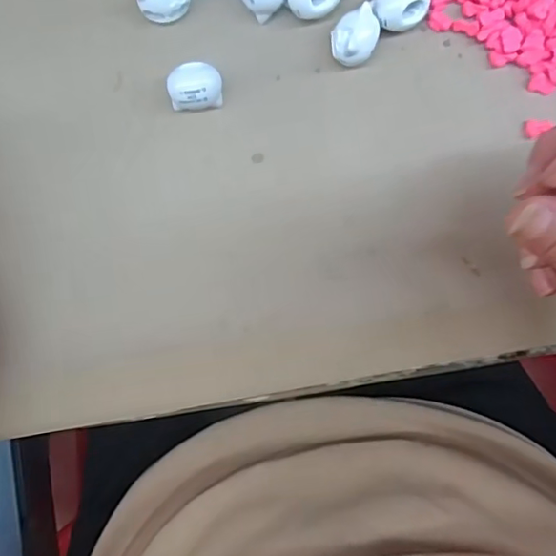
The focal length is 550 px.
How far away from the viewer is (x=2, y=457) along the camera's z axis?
39.1cm

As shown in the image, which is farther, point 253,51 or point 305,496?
point 305,496

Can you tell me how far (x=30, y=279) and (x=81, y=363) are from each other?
0.160ft

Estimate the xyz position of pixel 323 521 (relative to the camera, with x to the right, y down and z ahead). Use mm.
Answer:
(21, 123, 293)

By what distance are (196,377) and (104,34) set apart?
7.22 inches

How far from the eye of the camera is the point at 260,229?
0.271 meters

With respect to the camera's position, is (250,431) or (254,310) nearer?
(254,310)

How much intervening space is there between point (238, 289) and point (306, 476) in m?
0.117

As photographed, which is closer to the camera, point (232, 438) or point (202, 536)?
point (202, 536)

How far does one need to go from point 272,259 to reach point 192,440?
0.162m

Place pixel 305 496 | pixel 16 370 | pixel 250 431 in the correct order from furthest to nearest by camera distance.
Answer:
pixel 250 431, pixel 305 496, pixel 16 370

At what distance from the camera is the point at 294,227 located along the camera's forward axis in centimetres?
27.2

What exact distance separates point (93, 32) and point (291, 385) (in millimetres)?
208

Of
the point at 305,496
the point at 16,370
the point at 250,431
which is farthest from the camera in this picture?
the point at 250,431

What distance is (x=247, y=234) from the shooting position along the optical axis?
27.1cm

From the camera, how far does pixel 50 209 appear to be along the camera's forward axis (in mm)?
260

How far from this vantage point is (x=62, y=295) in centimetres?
26.3

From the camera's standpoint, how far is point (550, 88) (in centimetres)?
27.3

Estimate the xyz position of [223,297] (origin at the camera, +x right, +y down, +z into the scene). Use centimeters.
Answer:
(-2.9, 0.9, 27.2)

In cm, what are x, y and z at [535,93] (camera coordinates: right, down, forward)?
(12.1, -8.9, 27.4)

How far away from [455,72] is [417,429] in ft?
0.655

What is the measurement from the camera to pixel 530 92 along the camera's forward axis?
27.4 centimetres

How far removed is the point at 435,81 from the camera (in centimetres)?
27.4
